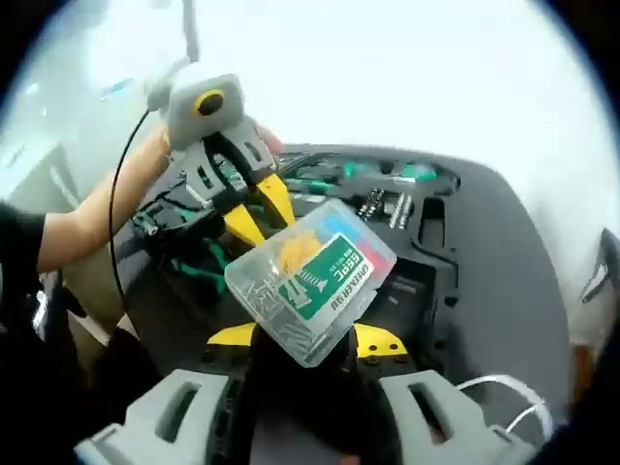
Distance of the point at x=381, y=83 from camera < 700 millimetres? (Y/N) Y
Estimate the distance from the camera to the point at x=232, y=92. Answer in millimetres. No need to be exact. Leave out the unit. 127
What's the distance from my viewpoint to the point at x=306, y=355 in millimetres? No need to be exact. Leave out the unit. 94
Can you tell how far the point at x=232, y=87 is from the camera in millimetres? No need to be exact. Leave out the unit. 123
Determine whether the point at x=303, y=186 is positioned farther from the camera than the point at x=432, y=274. (Y/N) Y
From where this photo was taken, how far away is the point at x=301, y=287 in millimetres? No need to be exact. Leave out the unit. 115
How far is the point at x=432, y=274 located from the point at x=301, y=287 in millimetres? No need to be exact. Leave out the unit. 105
